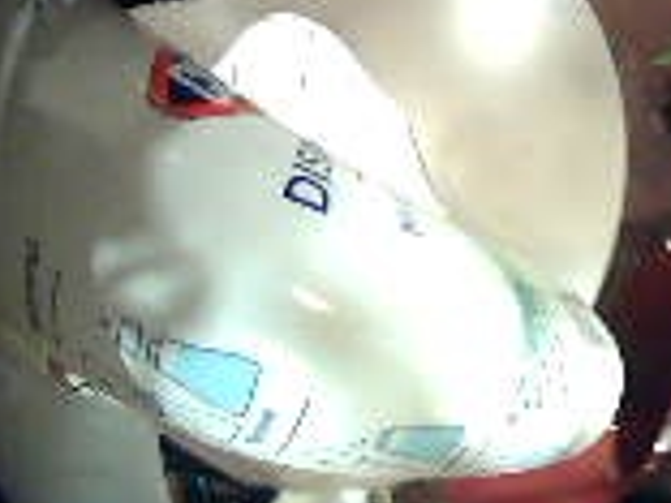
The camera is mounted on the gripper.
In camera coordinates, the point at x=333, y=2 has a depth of 0.367m.
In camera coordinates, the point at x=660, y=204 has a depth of 0.788m.
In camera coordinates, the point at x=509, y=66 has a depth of 0.289m.
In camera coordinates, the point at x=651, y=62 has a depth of 0.748m.
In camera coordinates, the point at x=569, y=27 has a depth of 0.259m.
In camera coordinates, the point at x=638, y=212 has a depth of 0.827m.
